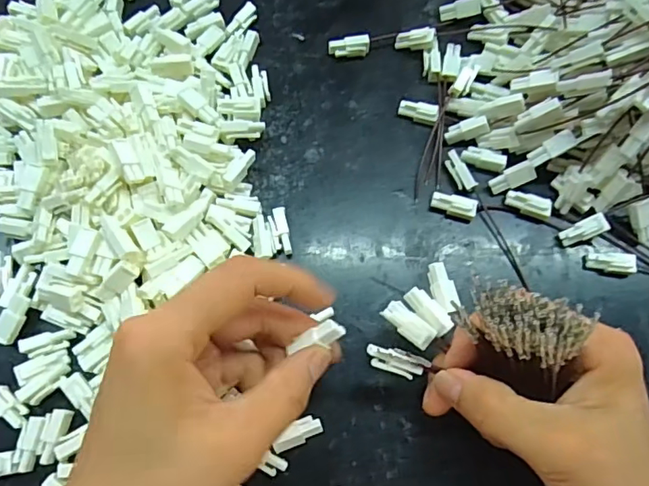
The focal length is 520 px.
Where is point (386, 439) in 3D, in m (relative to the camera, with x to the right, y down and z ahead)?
(0.031, 0.098, 0.262)

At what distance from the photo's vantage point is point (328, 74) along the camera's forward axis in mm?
330

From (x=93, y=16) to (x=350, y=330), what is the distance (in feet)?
0.802

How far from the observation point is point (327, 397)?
0.266 m

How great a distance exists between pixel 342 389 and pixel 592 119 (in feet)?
0.630

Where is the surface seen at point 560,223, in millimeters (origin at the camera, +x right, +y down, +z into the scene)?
(135, -11, 300)

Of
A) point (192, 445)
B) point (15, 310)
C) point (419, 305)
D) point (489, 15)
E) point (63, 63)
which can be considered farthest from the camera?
point (489, 15)

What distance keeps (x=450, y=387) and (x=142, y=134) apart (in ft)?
0.685

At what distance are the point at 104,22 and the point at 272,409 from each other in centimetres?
26.3

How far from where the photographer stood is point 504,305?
20.4 centimetres

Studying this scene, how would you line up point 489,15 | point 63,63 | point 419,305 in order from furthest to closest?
point 489,15 > point 63,63 > point 419,305

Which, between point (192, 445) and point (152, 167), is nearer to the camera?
point (192, 445)

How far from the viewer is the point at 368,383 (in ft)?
0.885

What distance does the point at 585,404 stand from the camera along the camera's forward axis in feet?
0.674

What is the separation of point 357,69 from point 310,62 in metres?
0.030

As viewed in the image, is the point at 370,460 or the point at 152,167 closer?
the point at 370,460

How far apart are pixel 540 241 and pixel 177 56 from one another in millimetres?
237

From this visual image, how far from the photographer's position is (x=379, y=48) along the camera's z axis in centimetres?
33.6

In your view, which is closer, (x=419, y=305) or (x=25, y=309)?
(x=419, y=305)

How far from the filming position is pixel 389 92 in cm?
32.5

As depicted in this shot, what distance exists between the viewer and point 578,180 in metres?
0.285

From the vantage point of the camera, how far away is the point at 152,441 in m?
0.169

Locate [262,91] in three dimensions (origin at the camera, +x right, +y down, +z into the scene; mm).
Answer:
(-37, -91, 314)
